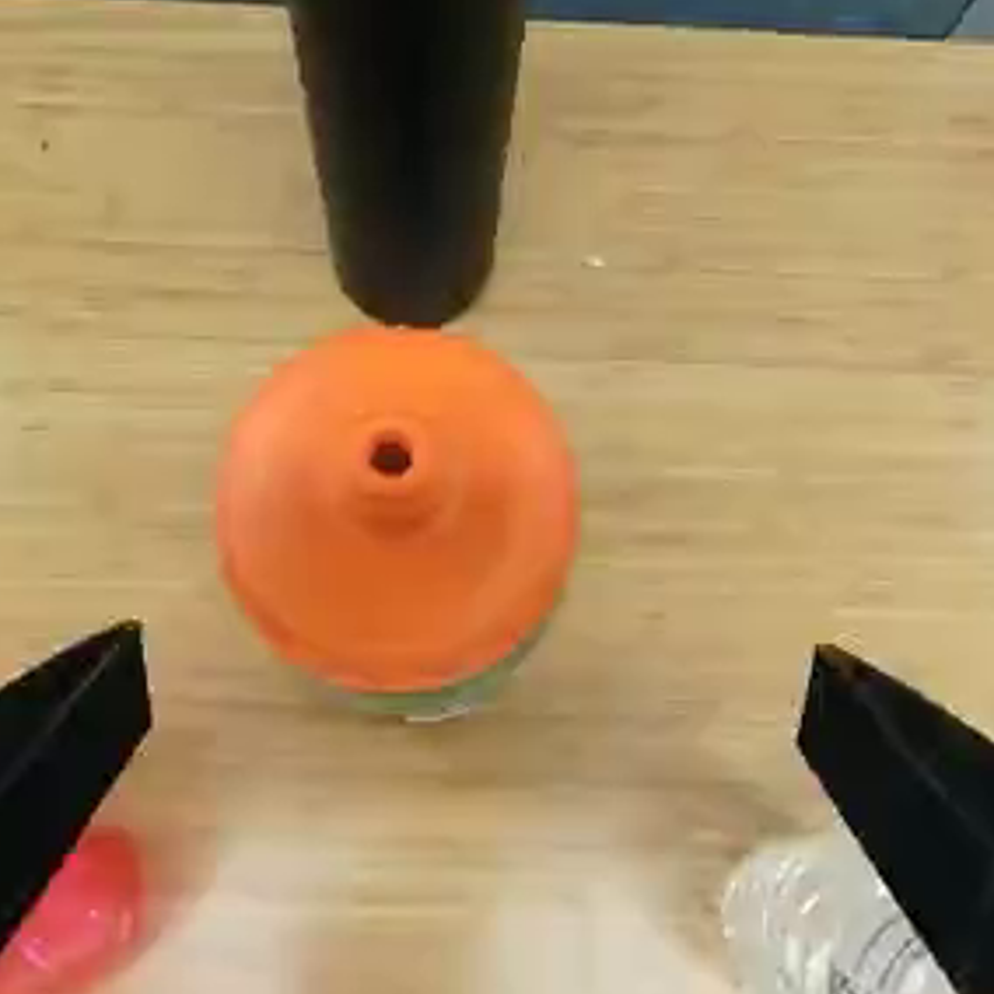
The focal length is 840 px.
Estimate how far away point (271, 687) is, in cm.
33.4
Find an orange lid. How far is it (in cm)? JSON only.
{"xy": [397, 470], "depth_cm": 14.4}
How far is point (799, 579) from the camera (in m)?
0.352
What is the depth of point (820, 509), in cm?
36.2
